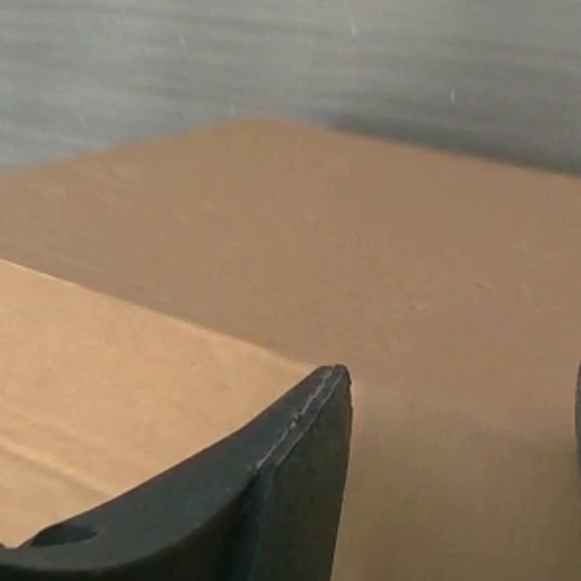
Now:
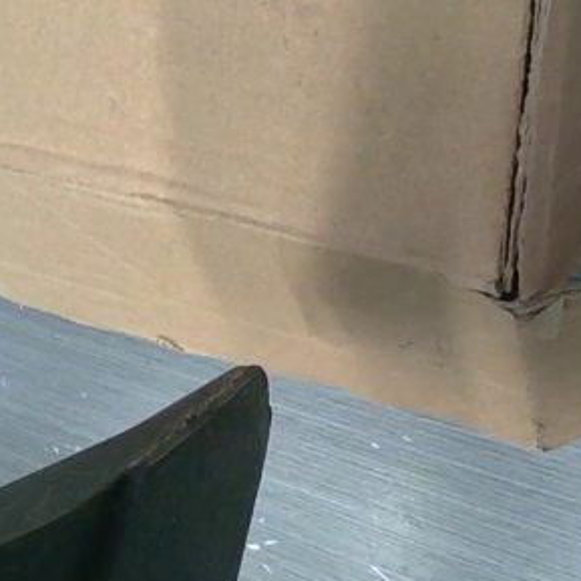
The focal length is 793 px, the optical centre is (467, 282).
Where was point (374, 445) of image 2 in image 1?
out of view
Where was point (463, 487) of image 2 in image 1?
out of view
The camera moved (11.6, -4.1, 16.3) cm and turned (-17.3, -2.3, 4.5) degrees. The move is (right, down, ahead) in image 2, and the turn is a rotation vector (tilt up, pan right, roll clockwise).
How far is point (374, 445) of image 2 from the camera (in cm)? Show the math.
Match in image 1: out of view, so can't triangulate
Depth by eye ≈ 24.0 cm
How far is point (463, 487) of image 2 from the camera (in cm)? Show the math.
Match in image 1: out of view, so can't triangulate
Depth by eye ≈ 23.2 cm
